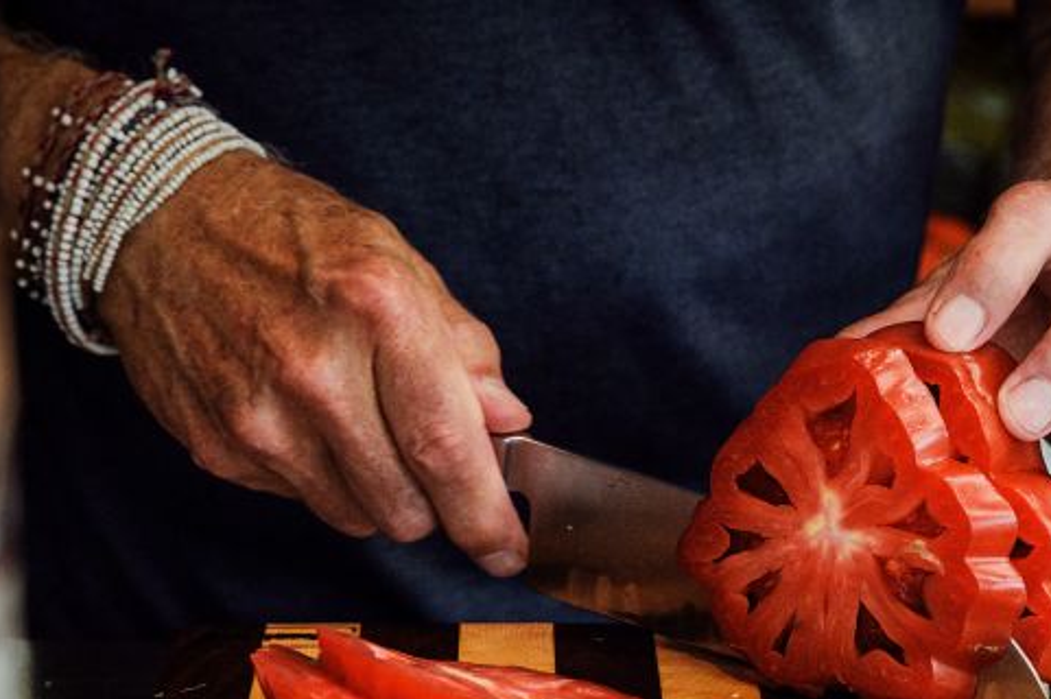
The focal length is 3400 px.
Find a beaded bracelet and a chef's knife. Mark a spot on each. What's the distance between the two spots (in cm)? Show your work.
Beaded bracelet: pixel (108, 184), depth ≈ 107.8 cm
Chef's knife: pixel (650, 582), depth ≈ 106.2 cm
Difference in the image plane ≈ 21.4 cm
Depth difference = 107.8 − 106.2 = 1.6 cm
Straight-line distance = √(difference in the image plane² + depth difference²) = √(21.4² + 1.6²) = 21.5 cm
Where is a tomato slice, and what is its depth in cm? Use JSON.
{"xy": [857, 536], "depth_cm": 99.7}
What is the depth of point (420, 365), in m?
1.01
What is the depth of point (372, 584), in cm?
122.5
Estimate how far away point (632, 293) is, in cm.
122.2
